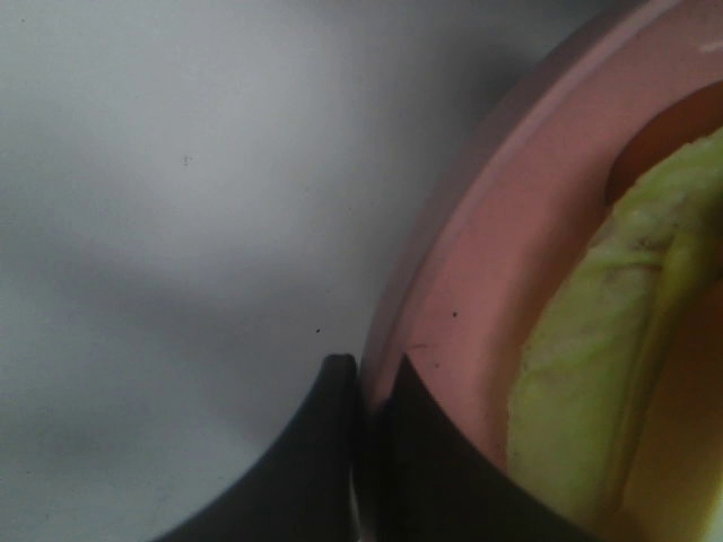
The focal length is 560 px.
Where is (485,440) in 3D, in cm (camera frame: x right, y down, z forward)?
(3.0, 4.6, 13.6)

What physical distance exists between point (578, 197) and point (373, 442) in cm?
6.7

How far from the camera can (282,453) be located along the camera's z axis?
7.9cm

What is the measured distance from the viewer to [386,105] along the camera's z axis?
8.25 inches

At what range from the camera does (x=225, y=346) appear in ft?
0.71

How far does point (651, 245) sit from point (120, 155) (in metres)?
0.15

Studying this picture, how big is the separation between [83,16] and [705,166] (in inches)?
6.40

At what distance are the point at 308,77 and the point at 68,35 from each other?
7.2cm

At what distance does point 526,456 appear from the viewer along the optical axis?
0.14 meters

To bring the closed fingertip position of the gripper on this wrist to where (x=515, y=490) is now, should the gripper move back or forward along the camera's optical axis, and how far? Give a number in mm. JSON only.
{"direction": "back", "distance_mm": 50}

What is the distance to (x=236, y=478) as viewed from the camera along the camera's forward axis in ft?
0.80

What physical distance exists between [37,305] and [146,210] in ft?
0.15

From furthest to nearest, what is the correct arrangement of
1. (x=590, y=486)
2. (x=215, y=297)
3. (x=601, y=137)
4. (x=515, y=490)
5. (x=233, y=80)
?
(x=215, y=297) → (x=233, y=80) → (x=590, y=486) → (x=601, y=137) → (x=515, y=490)

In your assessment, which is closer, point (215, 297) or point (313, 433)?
point (313, 433)

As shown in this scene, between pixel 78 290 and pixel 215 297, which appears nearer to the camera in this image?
pixel 78 290

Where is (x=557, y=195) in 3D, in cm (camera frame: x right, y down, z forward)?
(4.2, -1.1, 12.0)

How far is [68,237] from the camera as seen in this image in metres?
0.18

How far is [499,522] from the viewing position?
6.2 cm

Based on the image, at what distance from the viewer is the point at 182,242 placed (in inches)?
7.63

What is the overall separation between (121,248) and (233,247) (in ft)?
0.12

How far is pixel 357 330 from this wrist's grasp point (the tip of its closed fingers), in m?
0.12

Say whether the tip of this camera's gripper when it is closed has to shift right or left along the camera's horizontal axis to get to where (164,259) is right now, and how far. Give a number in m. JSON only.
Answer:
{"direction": "left", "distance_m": 0.067}

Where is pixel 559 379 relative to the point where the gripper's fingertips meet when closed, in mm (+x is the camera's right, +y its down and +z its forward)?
(46, -1, 11)

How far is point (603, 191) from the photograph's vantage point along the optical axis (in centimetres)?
12.3

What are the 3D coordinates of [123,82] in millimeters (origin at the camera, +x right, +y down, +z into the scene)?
(-71, -49, 169)

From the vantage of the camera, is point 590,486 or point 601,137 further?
point 590,486

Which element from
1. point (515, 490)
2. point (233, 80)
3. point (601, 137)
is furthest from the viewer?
point (233, 80)
